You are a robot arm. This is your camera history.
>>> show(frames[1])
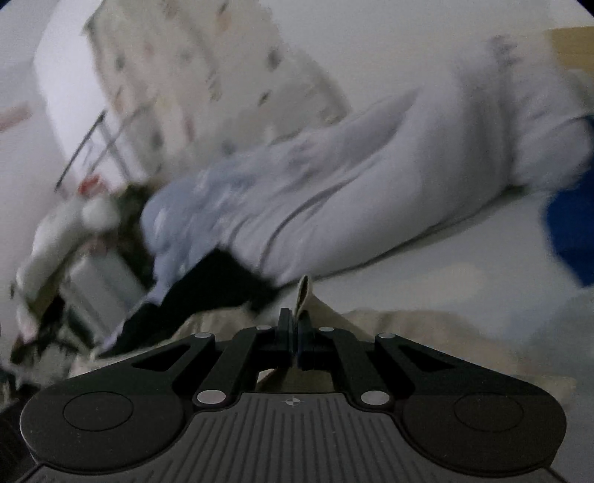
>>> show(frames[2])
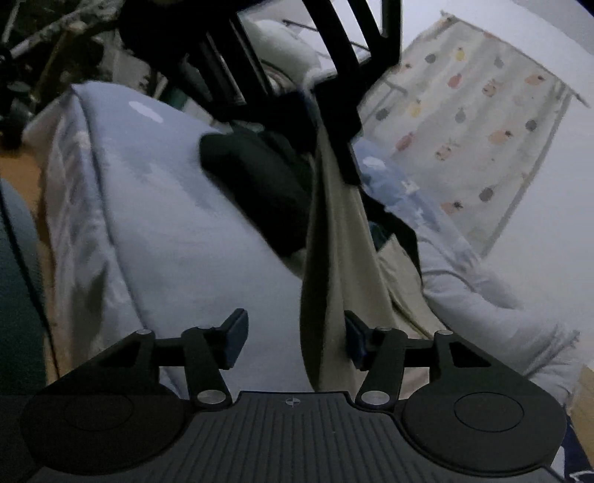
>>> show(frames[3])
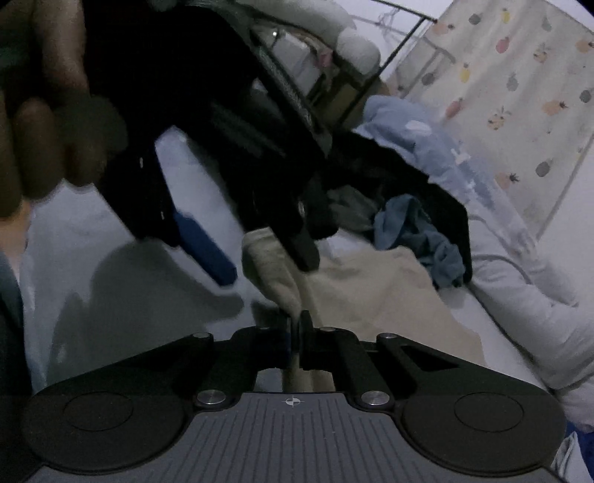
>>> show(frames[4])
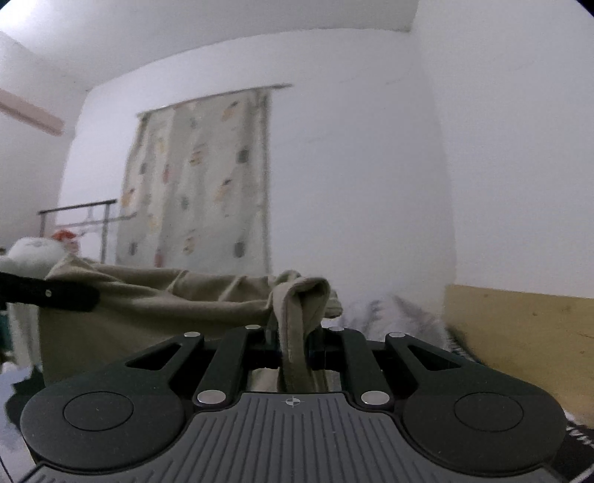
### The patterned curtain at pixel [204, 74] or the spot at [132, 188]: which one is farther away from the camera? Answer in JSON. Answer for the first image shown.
{"estimate": "spot at [132, 188]"}

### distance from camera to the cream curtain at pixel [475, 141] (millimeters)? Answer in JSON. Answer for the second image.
{"estimate_mm": 1201}

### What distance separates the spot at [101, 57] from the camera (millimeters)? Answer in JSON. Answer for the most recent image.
{"estimate_mm": 1519}

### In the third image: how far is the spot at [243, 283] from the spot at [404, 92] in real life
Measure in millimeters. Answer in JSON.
{"estimate_mm": 1463}

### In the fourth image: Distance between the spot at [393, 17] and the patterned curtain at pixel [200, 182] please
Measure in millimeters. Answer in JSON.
{"estimate_mm": 1818}

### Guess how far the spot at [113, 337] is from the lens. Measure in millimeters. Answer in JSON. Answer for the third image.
{"estimate_mm": 131}

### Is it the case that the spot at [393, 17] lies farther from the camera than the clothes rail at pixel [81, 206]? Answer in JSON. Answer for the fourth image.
{"estimate": false}

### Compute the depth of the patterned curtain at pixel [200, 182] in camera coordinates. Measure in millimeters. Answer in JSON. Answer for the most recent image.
{"estimate_mm": 1605}

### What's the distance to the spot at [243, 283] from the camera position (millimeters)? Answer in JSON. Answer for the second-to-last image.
{"estimate_mm": 220}

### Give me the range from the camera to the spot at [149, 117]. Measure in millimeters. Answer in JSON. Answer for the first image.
{"estimate_mm": 1184}

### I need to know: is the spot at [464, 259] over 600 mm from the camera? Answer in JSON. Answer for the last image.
{"estimate": true}

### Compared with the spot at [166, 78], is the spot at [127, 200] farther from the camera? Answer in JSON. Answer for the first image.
{"estimate": true}

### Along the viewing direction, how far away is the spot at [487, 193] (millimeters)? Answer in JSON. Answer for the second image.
{"estimate_mm": 1177}

